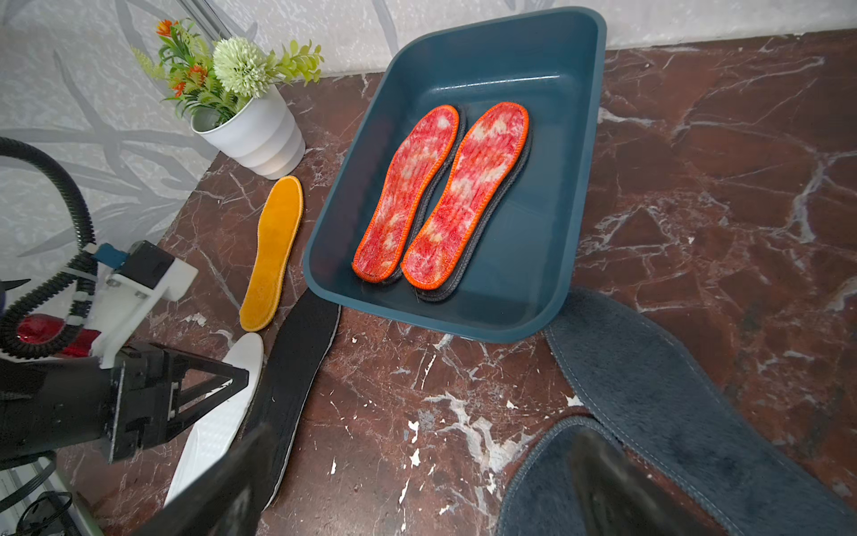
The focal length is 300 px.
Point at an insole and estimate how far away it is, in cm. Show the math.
Location: (284, 205)
Opposite edges: (250, 331), (291, 176)
Size in the image = √((291 − 250)² + (331 − 176)²) = 160 px
Real size ≈ 23.4 cm
Distance = focal length × real size / size in the image = 300 × 23.4 / 160 = 43.9 cm
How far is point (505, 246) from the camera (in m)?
0.31
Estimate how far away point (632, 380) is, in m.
0.23
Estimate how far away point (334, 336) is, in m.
0.34
